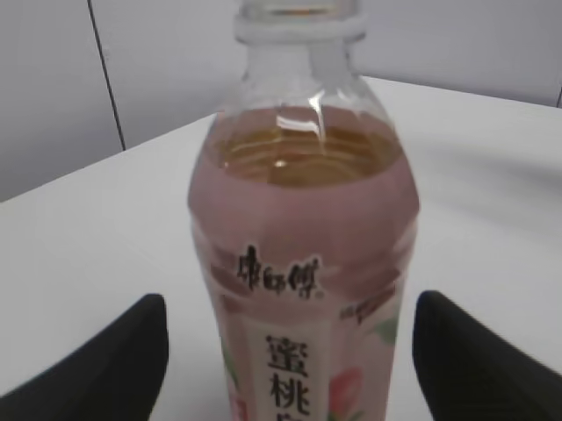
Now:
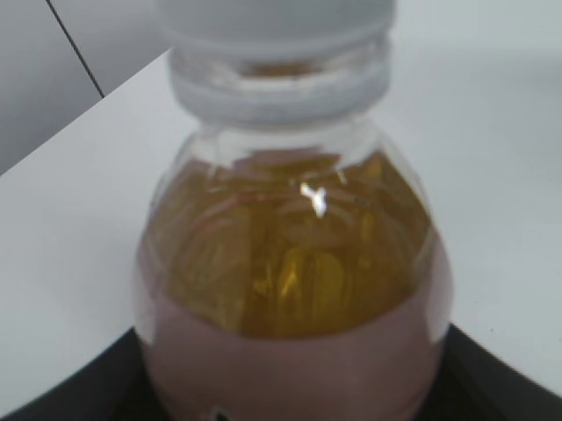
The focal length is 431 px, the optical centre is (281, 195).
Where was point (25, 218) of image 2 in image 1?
[24, 236]
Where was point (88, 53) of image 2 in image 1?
[122, 110]
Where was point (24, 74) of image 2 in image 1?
[60, 115]
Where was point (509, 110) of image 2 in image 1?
[497, 220]
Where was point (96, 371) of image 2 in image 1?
on the gripper
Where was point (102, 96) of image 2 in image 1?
[123, 150]
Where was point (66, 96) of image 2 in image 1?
[91, 142]
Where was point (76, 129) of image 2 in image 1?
[94, 170]
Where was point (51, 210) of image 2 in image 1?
[51, 233]
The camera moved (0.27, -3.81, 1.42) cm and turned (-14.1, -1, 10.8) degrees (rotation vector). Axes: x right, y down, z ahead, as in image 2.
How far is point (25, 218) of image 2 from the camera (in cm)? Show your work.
Match in image 1: (24, 236)
Lens distortion: small
With the camera's turn undone = (24, 236) rotated by (14.1, 1, -10.8) degrees = (38, 176)
Disparity in y = 176 - 218 = -42 px
Pixels from centre = 176 - 195 = -19 px
Depth = (focal length · move down - pixels from centre · move ahead) / disparity = (431 · (-3.81) - (-19) · 1.42) / (-42) = (-1642.11 - (-26.98)) / (-42) = -1615.13 / (-42) = 38.5 cm
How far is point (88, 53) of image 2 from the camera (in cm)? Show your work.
Match in image 1: (122, 110)
Lens distortion: small
With the camera's turn undone = (122, 110) rotated by (14.1, 1, -10.8) degrees = (95, 28)
Disparity in y = 28 - 53 = -25 px
Pixels from centre = 28 - 195 = -167 px
Depth = (focal length · move down - pixels from centre · move ahead) / disparity = (431 · (-3.81) - (-167) · 1.42) / (-25) = (-1642.11 - (-237.14)) / (-25) = -1404.97 / (-25) = 56.2 cm
